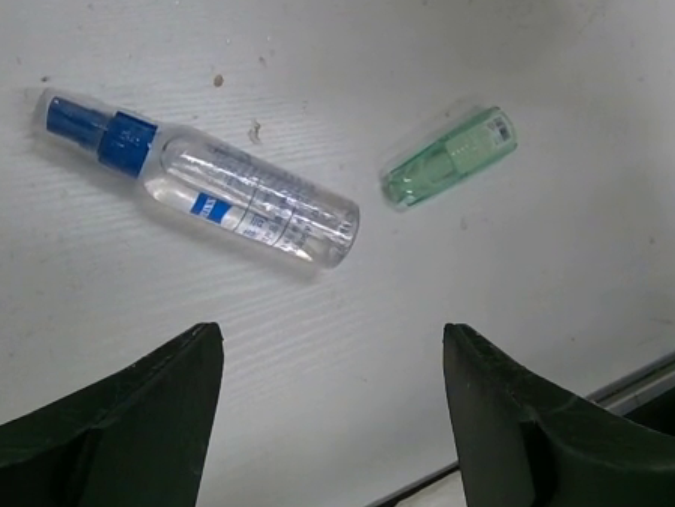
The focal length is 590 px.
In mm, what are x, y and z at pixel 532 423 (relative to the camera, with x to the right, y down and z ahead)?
(27, 24, 81)

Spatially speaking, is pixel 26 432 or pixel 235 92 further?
pixel 235 92

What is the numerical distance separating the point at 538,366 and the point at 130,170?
0.235 m

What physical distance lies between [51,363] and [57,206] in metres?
0.061

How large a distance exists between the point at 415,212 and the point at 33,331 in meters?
0.182

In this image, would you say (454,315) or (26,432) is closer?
(26,432)

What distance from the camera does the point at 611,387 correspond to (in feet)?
1.135

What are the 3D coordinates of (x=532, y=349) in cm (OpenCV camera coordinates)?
(10.9, 5.4, 32.4)

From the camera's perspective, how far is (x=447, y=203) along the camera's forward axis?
312 mm

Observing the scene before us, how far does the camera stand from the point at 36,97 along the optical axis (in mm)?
236

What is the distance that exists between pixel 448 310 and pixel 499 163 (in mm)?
91

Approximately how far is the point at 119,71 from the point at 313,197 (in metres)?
0.097

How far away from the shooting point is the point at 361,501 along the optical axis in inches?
10.64

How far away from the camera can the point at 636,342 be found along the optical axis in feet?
1.176

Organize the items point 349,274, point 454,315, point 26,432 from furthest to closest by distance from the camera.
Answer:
point 454,315
point 349,274
point 26,432

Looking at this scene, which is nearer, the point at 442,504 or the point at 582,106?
the point at 442,504

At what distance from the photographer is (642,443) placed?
70mm

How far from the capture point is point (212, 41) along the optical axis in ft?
0.885

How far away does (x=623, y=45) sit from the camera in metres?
0.388

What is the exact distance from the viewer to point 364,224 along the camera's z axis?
0.951ft

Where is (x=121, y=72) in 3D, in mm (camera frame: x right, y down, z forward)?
(-91, -76, 251)

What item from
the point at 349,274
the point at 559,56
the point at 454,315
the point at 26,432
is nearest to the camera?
the point at 26,432

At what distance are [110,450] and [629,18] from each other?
1.408ft
